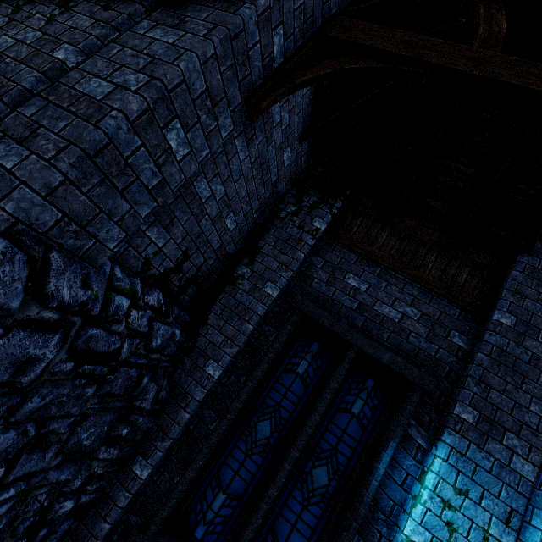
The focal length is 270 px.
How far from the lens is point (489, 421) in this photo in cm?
341

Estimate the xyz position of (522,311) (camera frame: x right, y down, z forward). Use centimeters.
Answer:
(364, 58, 391)

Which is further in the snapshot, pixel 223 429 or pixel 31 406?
pixel 223 429

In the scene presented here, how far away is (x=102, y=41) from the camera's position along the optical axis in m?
2.28

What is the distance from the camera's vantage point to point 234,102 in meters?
2.59

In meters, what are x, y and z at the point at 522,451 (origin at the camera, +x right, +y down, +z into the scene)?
(3.03, 2.17, 3.26)

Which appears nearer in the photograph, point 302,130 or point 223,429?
point 223,429

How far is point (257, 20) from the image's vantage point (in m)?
2.33

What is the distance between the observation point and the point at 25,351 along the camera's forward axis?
1.79 meters

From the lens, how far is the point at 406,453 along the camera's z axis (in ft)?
11.8

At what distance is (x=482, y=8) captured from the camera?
303 centimetres

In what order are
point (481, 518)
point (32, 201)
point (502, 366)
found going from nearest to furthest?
1. point (32, 201)
2. point (481, 518)
3. point (502, 366)

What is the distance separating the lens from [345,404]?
420 centimetres

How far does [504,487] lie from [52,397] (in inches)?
189

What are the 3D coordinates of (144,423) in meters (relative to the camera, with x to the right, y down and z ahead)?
(-1.67, 2.00, 3.57)

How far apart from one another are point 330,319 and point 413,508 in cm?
240

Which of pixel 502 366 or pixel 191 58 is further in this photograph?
pixel 502 366

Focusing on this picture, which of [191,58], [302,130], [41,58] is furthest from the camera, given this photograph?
[302,130]

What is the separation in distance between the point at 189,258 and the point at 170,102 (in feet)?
6.82

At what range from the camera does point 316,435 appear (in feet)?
13.3

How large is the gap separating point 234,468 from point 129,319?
2.83m

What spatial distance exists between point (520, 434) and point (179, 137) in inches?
199

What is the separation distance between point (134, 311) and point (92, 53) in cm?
232
